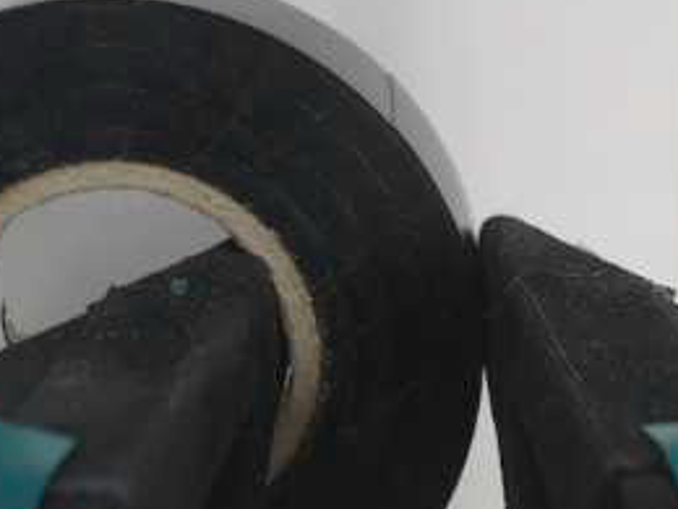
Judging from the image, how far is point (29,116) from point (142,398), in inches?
The distance is about 2.2 in.
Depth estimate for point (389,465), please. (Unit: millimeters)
Depth: 155 mm.
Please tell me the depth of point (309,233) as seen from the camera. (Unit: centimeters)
Looks like 15.0 cm.
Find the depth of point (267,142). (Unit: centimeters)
I'd estimate 14.8 cm.
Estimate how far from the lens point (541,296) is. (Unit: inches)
It's about 4.9 in away.
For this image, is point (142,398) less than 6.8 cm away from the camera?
No.
